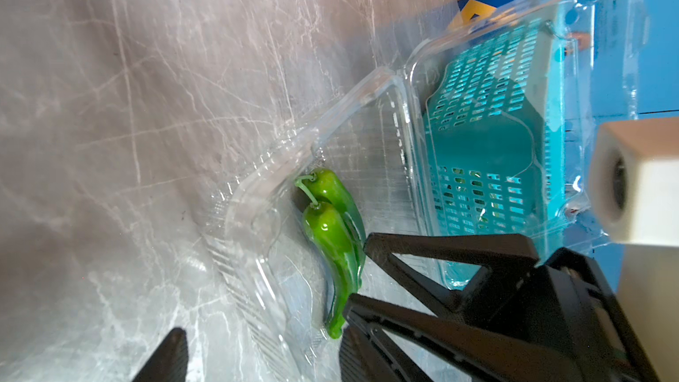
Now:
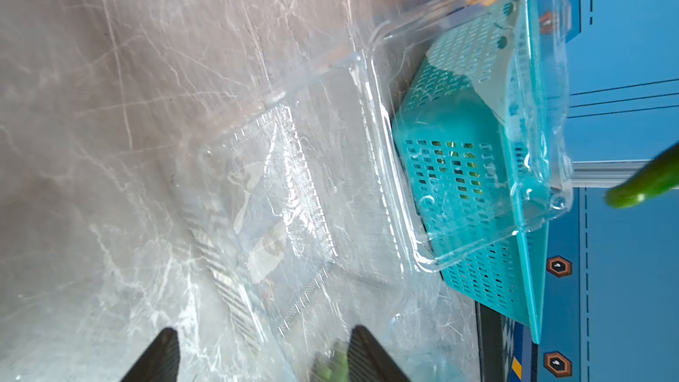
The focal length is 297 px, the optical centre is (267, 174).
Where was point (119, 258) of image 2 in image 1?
[120, 309]
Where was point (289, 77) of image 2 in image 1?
[310, 98]
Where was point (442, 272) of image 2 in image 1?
hidden
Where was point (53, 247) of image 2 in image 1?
[44, 302]
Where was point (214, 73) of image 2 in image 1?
[233, 96]
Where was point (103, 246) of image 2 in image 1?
[103, 297]
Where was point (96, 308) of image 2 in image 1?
[91, 369]
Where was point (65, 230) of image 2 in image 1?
[59, 282]
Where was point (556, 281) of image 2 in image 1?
hidden
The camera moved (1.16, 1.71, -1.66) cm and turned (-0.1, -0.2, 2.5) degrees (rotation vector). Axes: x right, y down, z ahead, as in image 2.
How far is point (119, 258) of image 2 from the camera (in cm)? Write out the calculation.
In image 1: (120, 309)
Lens distortion: small, but non-square pixels can throw off triangulation
Estimated depth ≈ 13.5 cm
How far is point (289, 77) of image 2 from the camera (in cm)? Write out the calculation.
In image 1: (310, 98)
Lens distortion: small
Corrected for the turn = (310, 98) rotated by (0.1, 0.2, -2.5) degrees = (308, 96)
Shift in x = 308 - 289 = 19 px
Pixels from centre = 308 - 267 = 41 px
Depth = (focal length × move right - pixels from centre × move ahead) / shift = (297 × 1.16 - 41 × (-1.66)) / 19 = (344.52 - (-68.06)) / 19 = 412.58 / 19 = 21.7 cm
